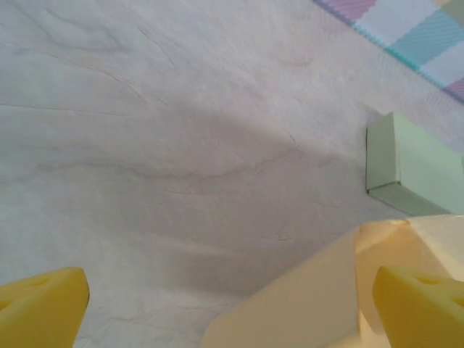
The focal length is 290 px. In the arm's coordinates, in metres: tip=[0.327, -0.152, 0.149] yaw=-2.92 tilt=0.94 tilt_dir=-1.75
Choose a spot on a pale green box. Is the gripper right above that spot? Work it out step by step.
Pale green box: pixel (415, 173)
Spot straight below the gripper: (139, 285)
Error right in the picture ~ 0.294 m
Error up in the picture ~ 0.122 m
Picture right, in the arm's axes = (cos(yaw), sin(yaw)) = (cos(-2.92), sin(-2.92)) = (-0.976, -0.220)
Picture up, in the arm's axes = (-sin(yaw), cos(yaw)) = (0.220, -0.976)
Move = error right * picture right + error up * picture up = 0.294 * (-0.976, -0.220) + 0.122 * (0.220, -0.976) = (-0.260, -0.184) m
Goal = tip + move = (0.327, -0.152) + (-0.260, -0.184) = (0.067, -0.336) m
Length of the move = sqrt((-0.260)**2 + (-0.184)**2) = 0.319 m
Lined up (within 0.02 m)? 0.319 >= 0.02, so no
